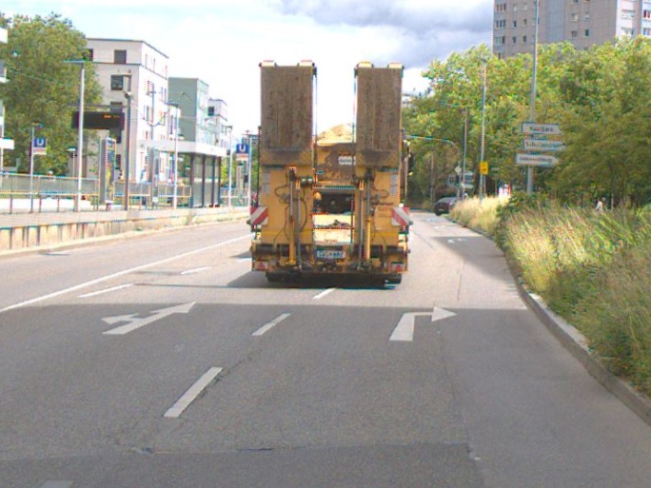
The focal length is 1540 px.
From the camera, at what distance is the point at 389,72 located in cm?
2412

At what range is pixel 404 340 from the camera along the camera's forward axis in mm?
16390

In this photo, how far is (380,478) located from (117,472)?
57.4 inches

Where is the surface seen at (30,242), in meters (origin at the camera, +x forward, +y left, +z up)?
(36.69, 6.94, 0.06)

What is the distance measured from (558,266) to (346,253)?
4.06 m

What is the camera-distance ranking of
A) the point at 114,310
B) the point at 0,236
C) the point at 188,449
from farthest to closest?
the point at 0,236, the point at 114,310, the point at 188,449

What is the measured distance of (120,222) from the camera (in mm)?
48096

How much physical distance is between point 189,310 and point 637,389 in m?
9.28

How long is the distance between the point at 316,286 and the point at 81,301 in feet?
17.5

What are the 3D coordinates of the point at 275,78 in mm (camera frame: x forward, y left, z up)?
(24110, 776, 2478)

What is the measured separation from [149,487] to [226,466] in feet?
2.37

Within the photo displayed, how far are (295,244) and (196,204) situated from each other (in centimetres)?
4285

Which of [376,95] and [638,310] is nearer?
[638,310]

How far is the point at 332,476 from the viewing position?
8468 mm

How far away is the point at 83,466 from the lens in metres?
8.77

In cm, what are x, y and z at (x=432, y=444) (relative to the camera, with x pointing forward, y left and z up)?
(973, -68, -121)

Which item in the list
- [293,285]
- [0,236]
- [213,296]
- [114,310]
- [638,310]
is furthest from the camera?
[0,236]

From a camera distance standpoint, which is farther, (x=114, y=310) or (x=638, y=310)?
(x=114, y=310)

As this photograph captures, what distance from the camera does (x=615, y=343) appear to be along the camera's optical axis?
40.0 ft

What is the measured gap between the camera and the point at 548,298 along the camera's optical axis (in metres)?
20.4

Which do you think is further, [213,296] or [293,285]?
[293,285]

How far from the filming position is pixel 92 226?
44.2 m

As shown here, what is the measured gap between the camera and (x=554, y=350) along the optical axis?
15.4 metres
